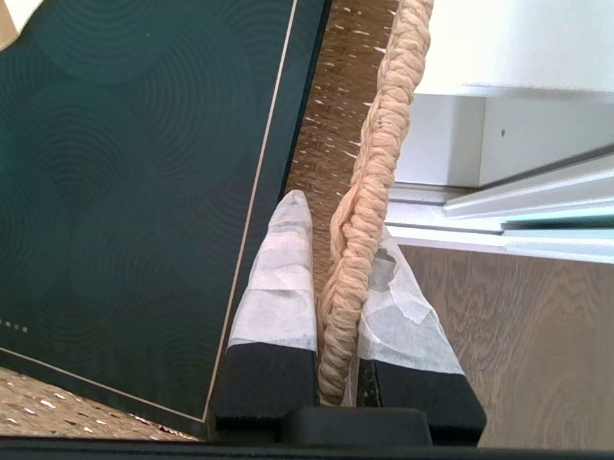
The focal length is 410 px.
Operator: please estimate depth for point (552,286)
Tell me briefly.
Robot: Roughly 78.2 cm.
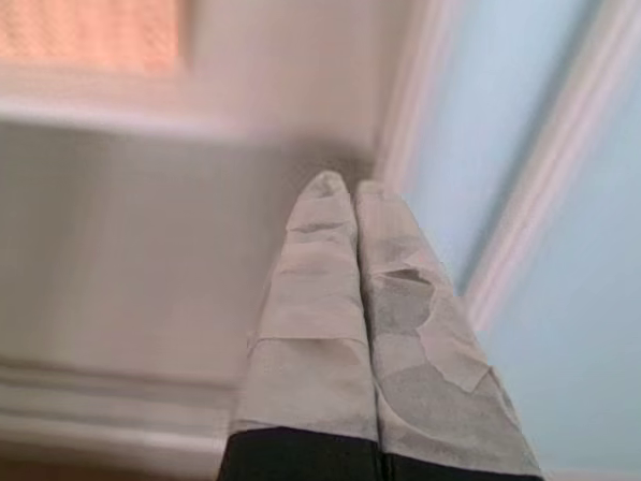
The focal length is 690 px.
Operator: please estimate depth for point (588,224)
Tell me briefly.
Robot: Roughly 54.2 cm.
